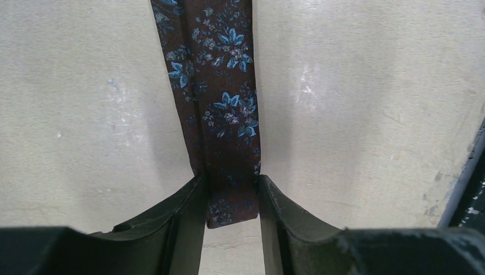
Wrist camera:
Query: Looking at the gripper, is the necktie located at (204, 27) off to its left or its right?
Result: left
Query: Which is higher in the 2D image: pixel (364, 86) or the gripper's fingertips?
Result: pixel (364, 86)
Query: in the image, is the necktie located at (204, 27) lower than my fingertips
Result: no
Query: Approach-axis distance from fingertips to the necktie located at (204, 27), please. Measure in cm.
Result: 3.7 cm
